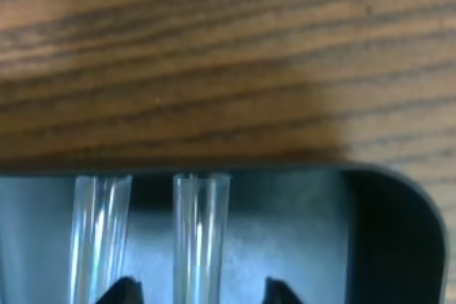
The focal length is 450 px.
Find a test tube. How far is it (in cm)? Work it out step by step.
Location: (200, 191)
Opposite edges: (173, 290), (218, 291)
Size in pixels = sqrt((218 - 173)**2 + (291 - 290)**2) = 45 px
True size ~ 1.5 cm
Depth = focal length * true size / size in pixels = 450 * 1.5 / 45 = 15.0 cm
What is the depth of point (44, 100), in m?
0.142
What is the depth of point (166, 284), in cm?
15.3
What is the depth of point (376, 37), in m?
0.132
